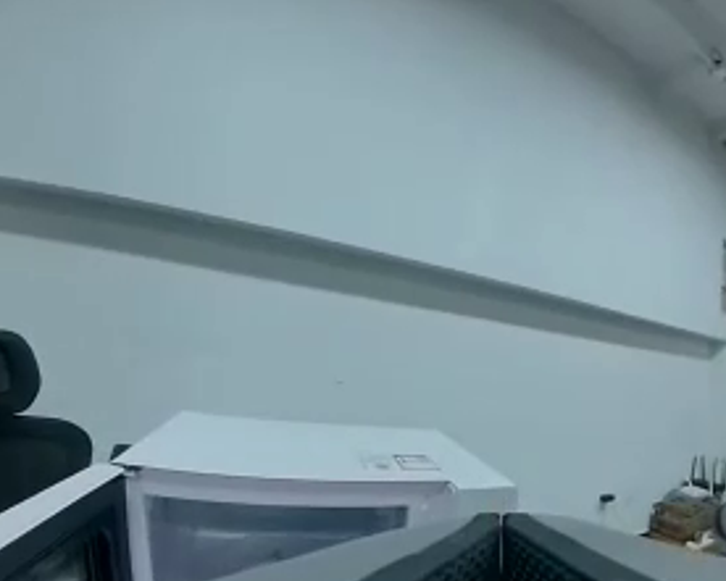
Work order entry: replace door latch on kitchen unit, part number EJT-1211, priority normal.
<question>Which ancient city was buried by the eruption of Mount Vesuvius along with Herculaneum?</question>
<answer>Pompeii was buried along with Herculaneum in 79 AD.</answer>
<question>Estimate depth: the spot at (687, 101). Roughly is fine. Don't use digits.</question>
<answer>seven feet</answer>
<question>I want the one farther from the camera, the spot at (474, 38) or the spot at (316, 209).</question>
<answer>the spot at (474, 38)</answer>
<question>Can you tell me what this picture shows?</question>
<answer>A tilted view of a room with a pale wall crossed by a long grey strip, a white appliance with its door open, part of a black chair on the left, and some clutter in the lower right corner.</answer>
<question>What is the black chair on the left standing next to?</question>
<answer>A white appliance with its door open</answer>
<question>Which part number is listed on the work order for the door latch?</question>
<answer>The part number listed is EJT-1211.</answer>
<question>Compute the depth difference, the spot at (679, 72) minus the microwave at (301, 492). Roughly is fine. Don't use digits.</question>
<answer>five feet</answer>
